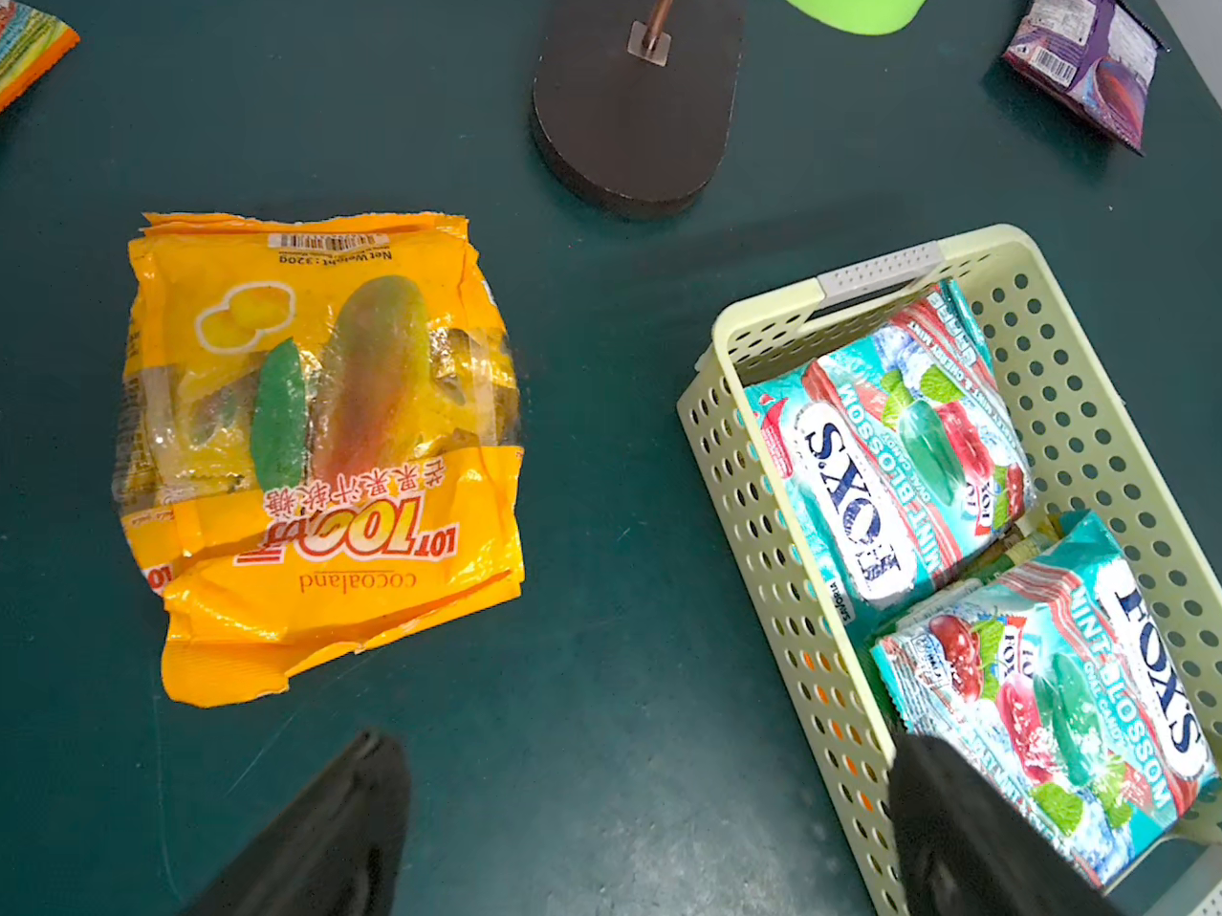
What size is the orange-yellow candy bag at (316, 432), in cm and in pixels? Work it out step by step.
Real span: about 16.1 cm
Edge pixels: (311, 224), (322, 661)
Span in the image = sqrt((322 - 311)^2 + (661 - 224)^2) = 437 px
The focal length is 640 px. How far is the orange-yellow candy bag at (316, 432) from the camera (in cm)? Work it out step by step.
Depth = focal length * real span / span in the image = 640 * 16.1 / 437 = 23.6 cm
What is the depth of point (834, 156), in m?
0.436
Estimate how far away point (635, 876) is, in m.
0.279
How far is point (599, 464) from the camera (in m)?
0.328
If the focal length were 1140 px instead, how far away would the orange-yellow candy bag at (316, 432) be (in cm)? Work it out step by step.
Depth = focal length * real span / span in the image = 1140 * 16.1 / 437 = 42.0 cm
